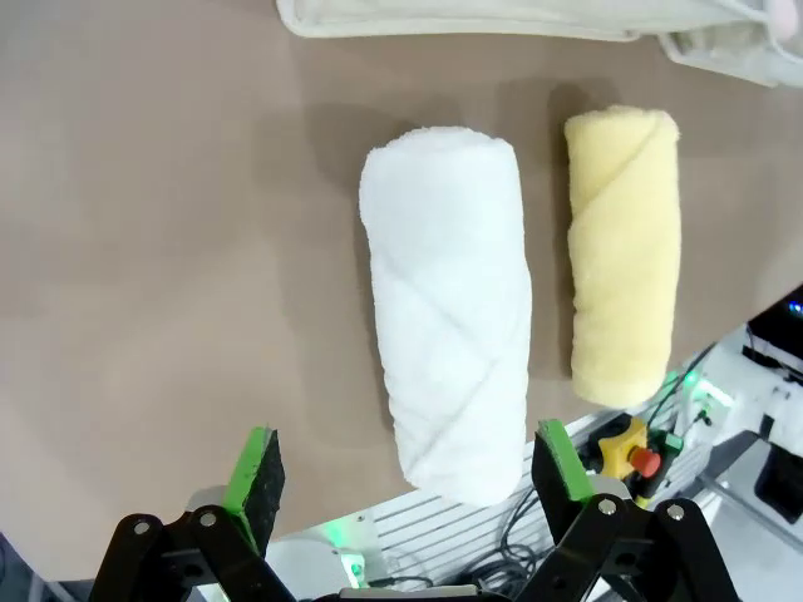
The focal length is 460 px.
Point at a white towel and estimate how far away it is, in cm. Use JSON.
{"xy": [452, 315], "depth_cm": 21.6}
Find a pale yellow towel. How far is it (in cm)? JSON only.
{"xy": [624, 250], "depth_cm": 27.1}
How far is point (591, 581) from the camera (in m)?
0.073
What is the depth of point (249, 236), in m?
0.238
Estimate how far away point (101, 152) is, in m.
0.193
